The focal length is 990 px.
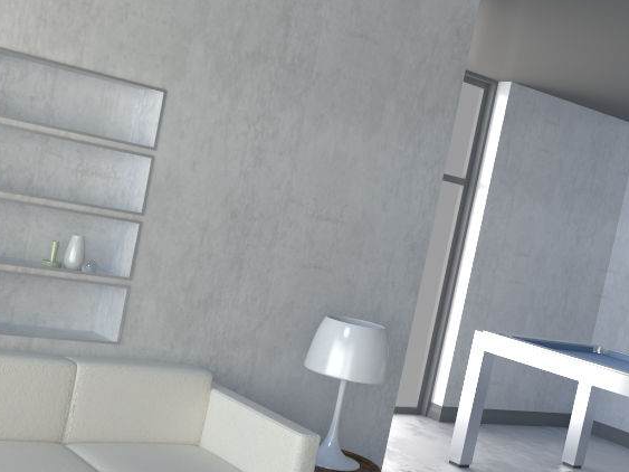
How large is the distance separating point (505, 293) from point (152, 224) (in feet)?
13.9

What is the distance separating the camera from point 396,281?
4.57 meters

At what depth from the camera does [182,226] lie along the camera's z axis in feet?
12.7

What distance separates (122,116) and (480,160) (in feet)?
12.9

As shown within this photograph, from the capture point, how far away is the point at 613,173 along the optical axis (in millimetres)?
8008

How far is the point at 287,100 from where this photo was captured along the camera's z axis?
408 centimetres

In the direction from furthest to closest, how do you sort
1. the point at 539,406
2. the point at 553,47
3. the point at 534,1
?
the point at 539,406
the point at 553,47
the point at 534,1

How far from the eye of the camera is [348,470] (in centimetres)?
393

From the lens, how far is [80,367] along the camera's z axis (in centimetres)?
344

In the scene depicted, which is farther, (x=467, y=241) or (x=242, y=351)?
(x=467, y=241)

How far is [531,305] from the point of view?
301 inches

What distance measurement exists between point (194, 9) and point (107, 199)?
2.65ft

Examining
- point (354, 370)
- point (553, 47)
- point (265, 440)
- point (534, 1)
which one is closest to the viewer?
point (265, 440)

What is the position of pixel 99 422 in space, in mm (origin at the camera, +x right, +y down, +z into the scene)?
(-769, 667, 3501)

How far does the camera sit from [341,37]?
165 inches

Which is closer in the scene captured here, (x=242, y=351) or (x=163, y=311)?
(x=163, y=311)

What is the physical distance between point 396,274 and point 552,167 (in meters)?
3.38

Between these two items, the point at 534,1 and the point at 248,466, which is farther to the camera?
the point at 534,1

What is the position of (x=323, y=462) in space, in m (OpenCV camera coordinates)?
(0.04, 0.90, 3.93)

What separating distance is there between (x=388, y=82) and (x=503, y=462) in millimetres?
2983

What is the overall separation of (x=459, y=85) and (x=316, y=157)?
34.1 inches

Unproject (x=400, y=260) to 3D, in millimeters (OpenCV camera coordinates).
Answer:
(394, 112, 4572)

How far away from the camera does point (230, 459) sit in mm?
3606
